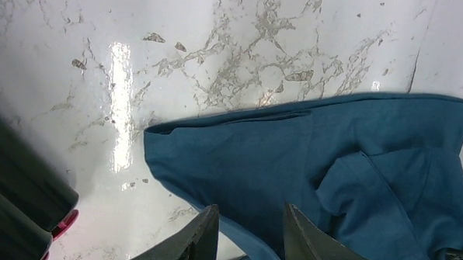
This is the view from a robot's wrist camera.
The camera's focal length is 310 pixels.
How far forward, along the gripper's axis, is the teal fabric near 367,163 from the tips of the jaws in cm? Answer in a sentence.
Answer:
Counting only the direction the gripper points, the teal fabric is ahead of the jaw tips by 12 cm.
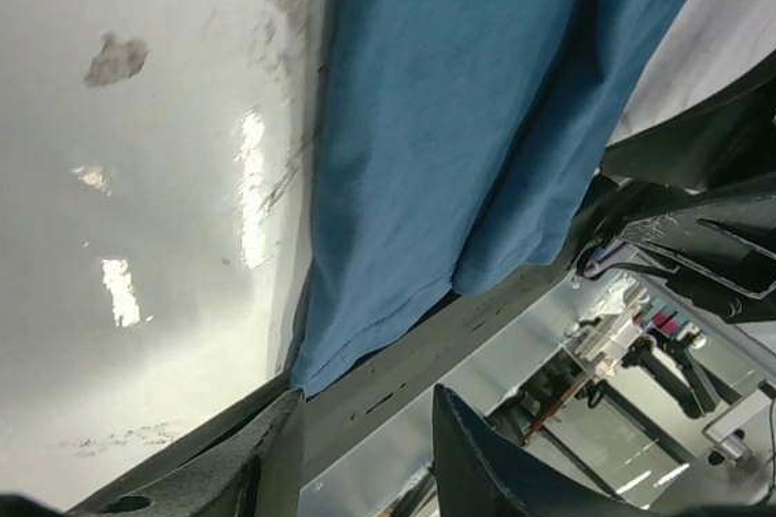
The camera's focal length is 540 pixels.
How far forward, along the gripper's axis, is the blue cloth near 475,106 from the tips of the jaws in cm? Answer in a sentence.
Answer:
Counting only the direction the gripper points, the blue cloth near 475,106 is ahead of the jaw tips by 8 cm.
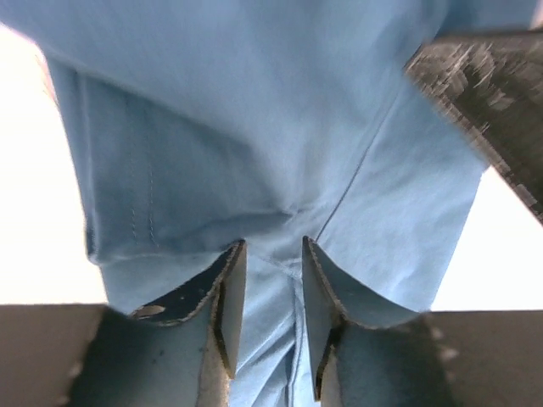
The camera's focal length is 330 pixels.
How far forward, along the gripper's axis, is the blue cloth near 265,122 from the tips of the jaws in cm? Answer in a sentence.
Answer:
Counting only the direction the gripper points, the blue cloth is ahead of the jaw tips by 3 cm.
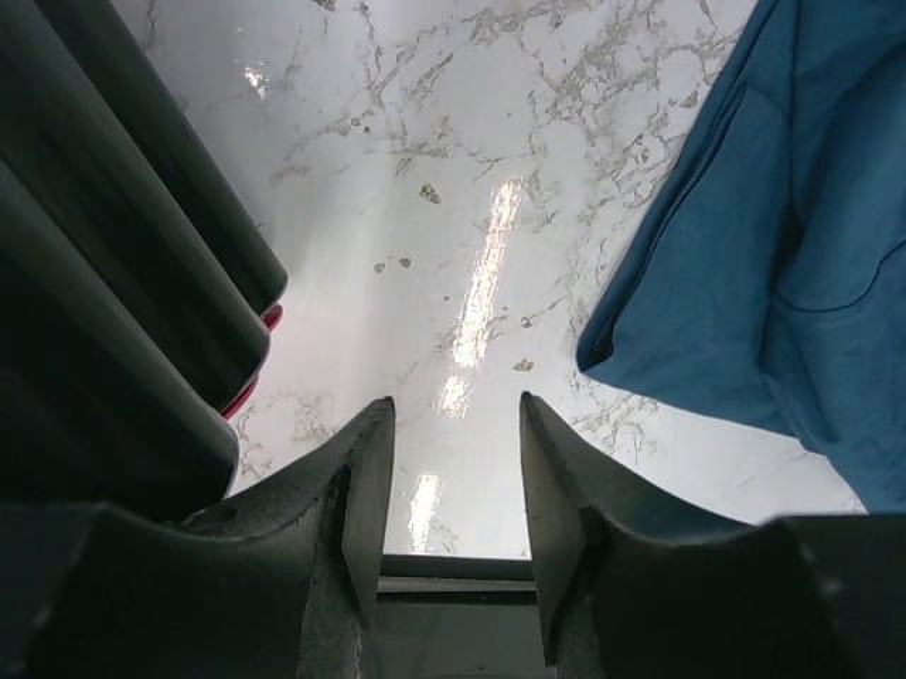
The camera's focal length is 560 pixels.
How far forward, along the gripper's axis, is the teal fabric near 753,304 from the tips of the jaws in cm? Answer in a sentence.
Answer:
Counting only the direction the gripper points, the teal fabric is ahead of the jaw tips by 13 cm.
